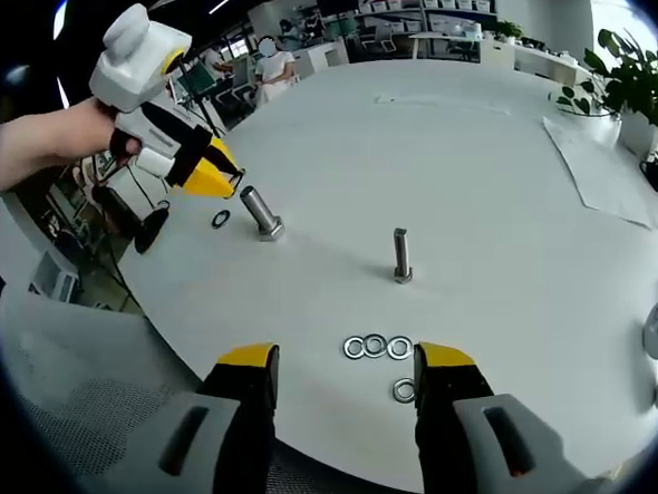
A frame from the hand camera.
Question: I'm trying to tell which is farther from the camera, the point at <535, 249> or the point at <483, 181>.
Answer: point at <483, 181>

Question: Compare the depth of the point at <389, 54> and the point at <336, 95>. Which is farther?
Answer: point at <389, 54>

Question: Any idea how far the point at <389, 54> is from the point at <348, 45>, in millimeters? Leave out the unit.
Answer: 817

